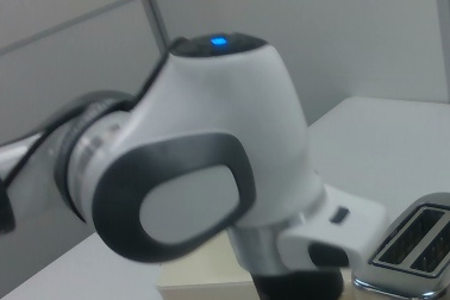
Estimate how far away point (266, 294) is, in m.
0.599
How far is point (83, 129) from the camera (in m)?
0.531
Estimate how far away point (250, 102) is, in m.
0.496
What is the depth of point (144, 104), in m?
0.499
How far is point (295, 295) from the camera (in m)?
0.588
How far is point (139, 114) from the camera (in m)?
0.494
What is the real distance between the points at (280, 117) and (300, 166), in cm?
4.5
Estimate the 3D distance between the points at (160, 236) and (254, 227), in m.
0.085
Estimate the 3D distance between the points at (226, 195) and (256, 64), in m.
0.092
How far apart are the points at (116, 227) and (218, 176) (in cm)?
7.5
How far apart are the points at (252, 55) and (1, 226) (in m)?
0.234
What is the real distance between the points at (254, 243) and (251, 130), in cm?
9.5
